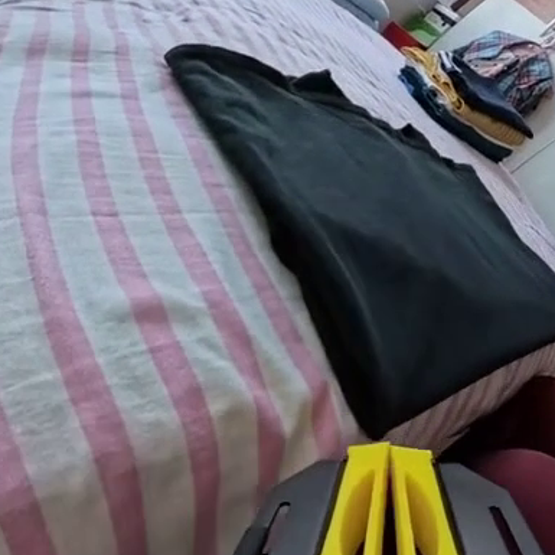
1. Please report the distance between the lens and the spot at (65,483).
11.1 cm
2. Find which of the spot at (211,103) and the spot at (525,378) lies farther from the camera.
The spot at (525,378)
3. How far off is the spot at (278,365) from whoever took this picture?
19.2 cm
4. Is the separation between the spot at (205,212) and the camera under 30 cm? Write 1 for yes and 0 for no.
1
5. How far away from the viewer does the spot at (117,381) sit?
13.9 cm
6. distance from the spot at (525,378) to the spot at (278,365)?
44.4 cm
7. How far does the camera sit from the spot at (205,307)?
18.7 cm
